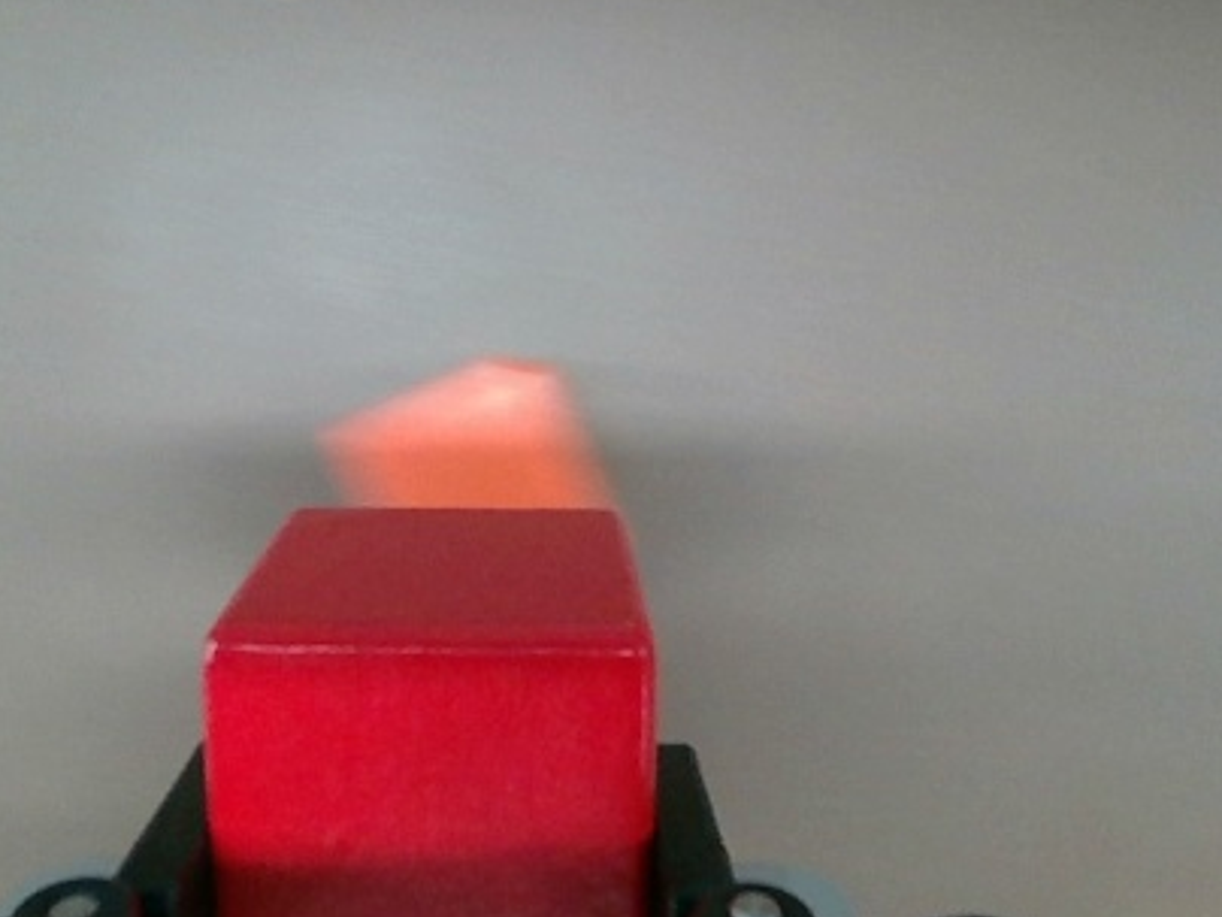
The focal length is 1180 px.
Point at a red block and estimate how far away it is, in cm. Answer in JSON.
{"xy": [431, 679], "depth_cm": 13.0}
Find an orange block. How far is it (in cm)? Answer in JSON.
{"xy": [491, 437], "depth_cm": 28.5}
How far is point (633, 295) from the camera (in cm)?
33.0
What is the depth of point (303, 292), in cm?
32.6
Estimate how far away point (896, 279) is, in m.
0.334
